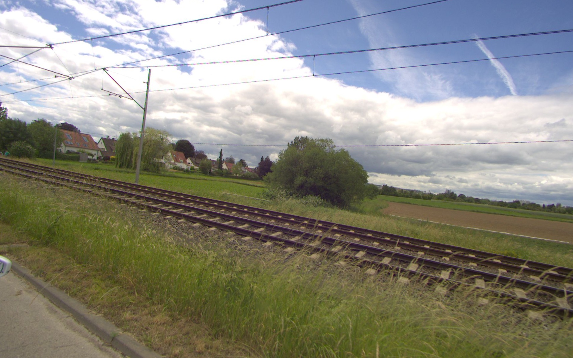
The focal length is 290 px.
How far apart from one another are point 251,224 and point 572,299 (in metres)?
7.92

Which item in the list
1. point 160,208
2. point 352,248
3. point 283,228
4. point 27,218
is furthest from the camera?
point 160,208

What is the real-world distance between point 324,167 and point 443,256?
84.5 ft

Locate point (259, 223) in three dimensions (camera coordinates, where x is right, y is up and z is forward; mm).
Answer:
(-943, -1142, 9706)

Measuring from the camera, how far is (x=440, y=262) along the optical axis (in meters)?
6.91

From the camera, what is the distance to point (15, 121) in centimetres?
5549

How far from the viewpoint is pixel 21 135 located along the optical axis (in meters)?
55.6

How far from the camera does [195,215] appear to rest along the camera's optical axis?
10.8 metres

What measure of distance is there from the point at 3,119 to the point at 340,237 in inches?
2882

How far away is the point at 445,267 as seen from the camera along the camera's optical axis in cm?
685

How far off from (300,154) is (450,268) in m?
30.7

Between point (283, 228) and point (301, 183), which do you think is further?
point (301, 183)

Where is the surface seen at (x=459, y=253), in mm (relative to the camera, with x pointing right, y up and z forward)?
(5555, -2067, 9550)

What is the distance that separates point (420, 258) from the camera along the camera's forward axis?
23.5 feet

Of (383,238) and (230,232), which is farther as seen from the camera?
(383,238)

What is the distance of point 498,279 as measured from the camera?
6.33m

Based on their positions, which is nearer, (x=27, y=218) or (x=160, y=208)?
(x=27, y=218)

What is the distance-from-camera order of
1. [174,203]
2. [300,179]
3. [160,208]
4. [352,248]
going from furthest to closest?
[300,179], [174,203], [160,208], [352,248]

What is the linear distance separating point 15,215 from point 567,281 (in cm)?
1208

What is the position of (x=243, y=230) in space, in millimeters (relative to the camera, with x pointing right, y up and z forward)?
(-1216, -1140, 8075)

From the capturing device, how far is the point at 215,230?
827 cm

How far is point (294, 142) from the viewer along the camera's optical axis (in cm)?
4461

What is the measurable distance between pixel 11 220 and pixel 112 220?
6.20 ft
